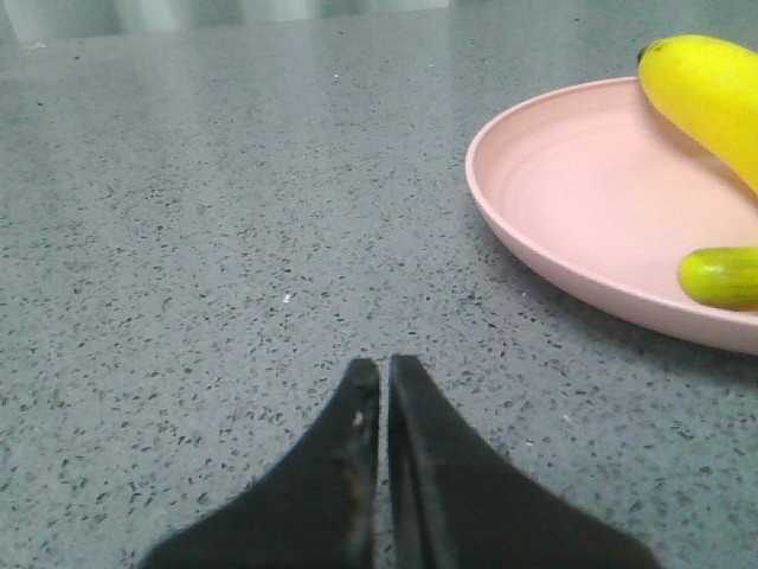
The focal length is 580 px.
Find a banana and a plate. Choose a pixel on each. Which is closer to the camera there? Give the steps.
Banana: pixel (719, 275), depth ~ 15.9 cm
Plate: pixel (590, 186), depth ~ 27.0 cm
Compare the depths: 15.9 < 27.0
Closer: banana
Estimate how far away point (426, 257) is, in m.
0.24
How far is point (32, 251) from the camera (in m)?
0.26
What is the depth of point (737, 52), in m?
0.26
